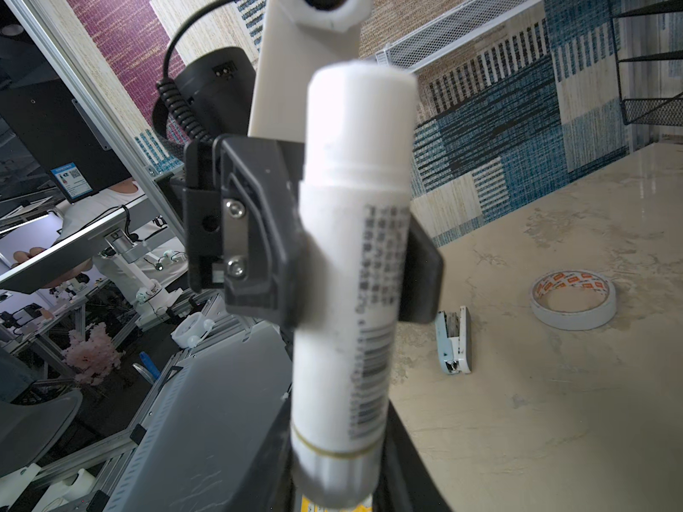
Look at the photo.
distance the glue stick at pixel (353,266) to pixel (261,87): 4.1 inches.
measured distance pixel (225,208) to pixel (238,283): 1.1 inches.
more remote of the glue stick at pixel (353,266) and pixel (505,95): Pixel (505,95).
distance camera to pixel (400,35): 22.1 inches.
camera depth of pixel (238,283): 4.3 inches.
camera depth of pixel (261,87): 4.9 inches.
